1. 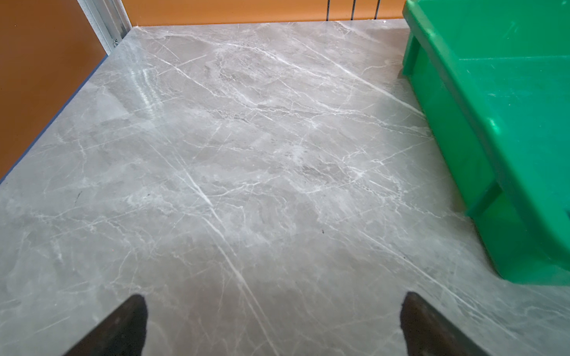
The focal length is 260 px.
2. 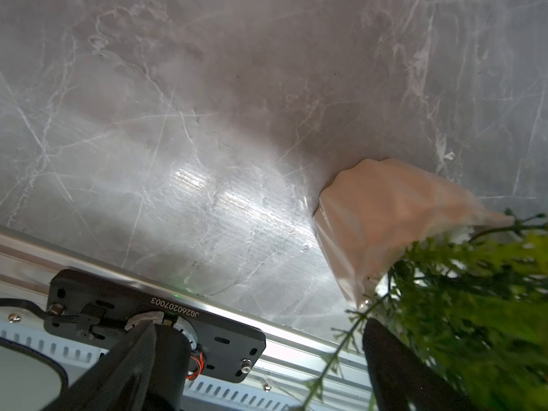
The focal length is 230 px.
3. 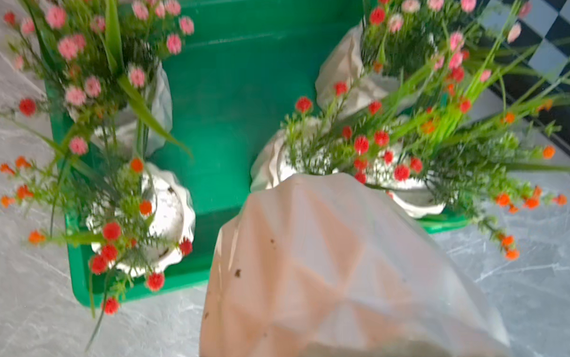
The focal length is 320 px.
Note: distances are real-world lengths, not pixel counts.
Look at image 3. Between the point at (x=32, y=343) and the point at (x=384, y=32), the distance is 40.4 centimetres.
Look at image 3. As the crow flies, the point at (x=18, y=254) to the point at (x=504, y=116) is 42.9 centimetres.
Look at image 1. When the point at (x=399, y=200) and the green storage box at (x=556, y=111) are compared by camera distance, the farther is the green storage box at (x=556, y=111).
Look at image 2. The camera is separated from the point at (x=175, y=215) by 17.5 centimetres.
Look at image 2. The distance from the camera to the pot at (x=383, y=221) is 12.0 centimetres.
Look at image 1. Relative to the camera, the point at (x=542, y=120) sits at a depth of 23.0 centimetres.
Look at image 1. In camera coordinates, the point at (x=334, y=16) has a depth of 39.2 centimetres.
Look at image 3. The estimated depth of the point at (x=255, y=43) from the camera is 36.8 centimetres.
